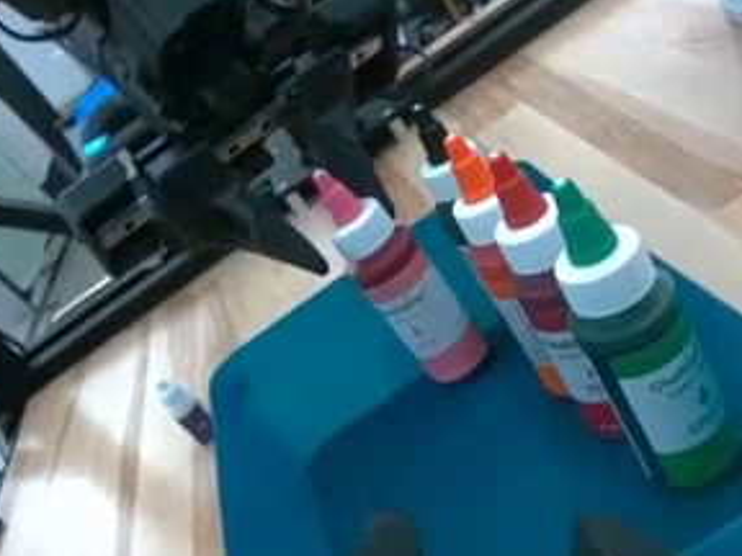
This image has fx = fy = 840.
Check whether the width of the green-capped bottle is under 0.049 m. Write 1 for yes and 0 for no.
1
